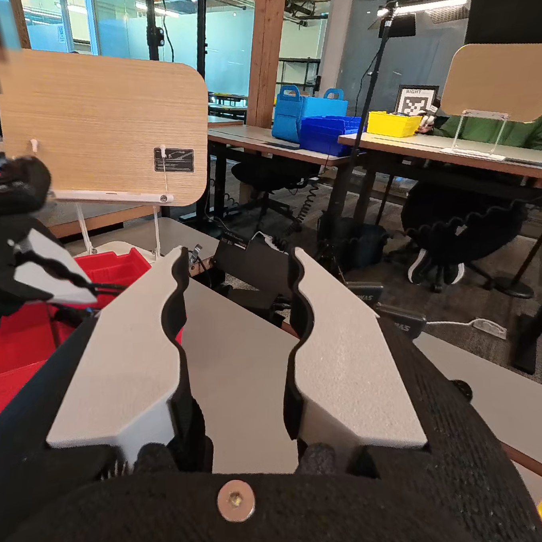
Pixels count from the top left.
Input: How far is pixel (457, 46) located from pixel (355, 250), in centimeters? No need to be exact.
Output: 235 centimeters
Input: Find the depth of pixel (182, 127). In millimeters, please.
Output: 561 millimeters
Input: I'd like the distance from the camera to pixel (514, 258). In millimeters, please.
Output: 2851 millimeters
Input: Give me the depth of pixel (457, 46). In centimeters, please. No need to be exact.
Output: 311 centimeters
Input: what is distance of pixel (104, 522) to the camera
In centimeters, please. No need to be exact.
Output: 4 centimeters
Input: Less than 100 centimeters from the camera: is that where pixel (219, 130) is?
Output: No
